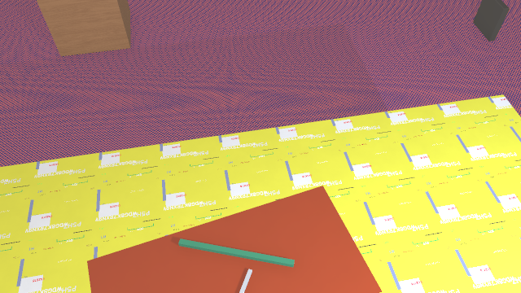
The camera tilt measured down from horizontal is 50 deg.
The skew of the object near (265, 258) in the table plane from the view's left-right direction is 12 deg.
